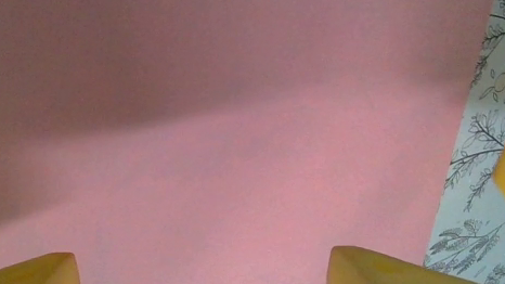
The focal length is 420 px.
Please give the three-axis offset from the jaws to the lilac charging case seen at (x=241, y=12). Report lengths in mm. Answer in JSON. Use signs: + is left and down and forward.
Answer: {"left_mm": null, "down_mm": null, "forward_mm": null}
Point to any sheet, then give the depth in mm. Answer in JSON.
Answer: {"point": [192, 72], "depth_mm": 116}
